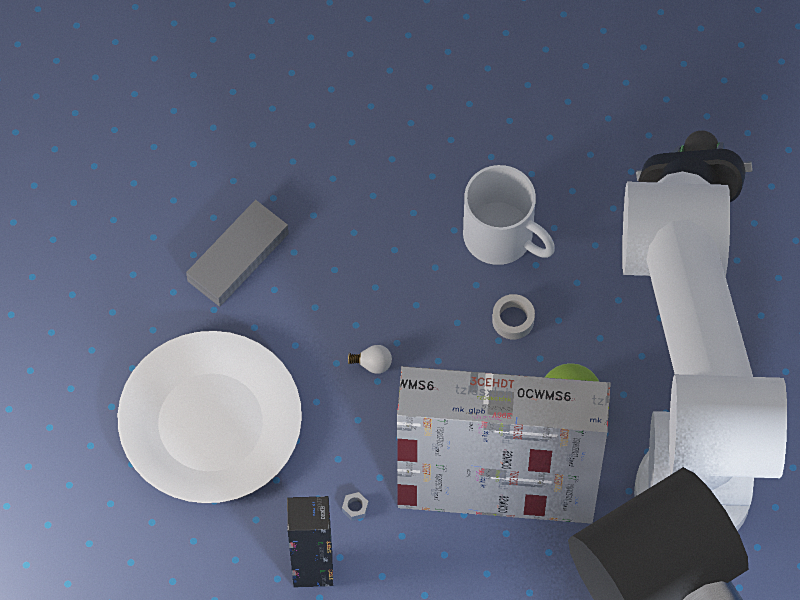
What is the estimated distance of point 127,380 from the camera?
3.590m

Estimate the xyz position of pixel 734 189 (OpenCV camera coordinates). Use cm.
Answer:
(36.0, -11.9, 349.0)

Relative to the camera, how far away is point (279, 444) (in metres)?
3.569

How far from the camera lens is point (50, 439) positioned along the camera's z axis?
3588 millimetres

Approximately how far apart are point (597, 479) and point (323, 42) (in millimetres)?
678

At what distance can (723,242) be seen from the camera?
3.342 meters

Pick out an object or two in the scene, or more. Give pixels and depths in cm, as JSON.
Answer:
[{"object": "box", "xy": [500, 444], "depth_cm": 334.4}, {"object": "bulb", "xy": [373, 359], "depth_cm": 359.2}]

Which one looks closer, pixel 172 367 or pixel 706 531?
pixel 706 531

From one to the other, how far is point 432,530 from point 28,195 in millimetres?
612

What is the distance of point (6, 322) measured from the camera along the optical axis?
3642 millimetres

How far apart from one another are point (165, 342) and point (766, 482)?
687mm

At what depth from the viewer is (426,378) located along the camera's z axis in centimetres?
330.8

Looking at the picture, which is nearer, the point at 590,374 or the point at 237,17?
the point at 590,374

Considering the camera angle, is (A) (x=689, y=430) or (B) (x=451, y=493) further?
(B) (x=451, y=493)

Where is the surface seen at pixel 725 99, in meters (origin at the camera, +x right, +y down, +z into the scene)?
(0.377, -0.232, 3.749)

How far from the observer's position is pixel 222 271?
363.8 centimetres

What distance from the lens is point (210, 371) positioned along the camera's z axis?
11.855 feet

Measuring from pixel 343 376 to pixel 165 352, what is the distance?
0.656 feet
